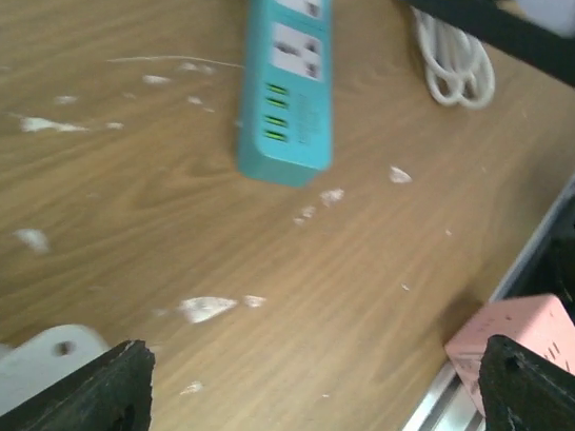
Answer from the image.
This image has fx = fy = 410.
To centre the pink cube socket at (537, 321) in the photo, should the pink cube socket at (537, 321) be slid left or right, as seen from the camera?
left
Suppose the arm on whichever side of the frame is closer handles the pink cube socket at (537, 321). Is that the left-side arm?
no
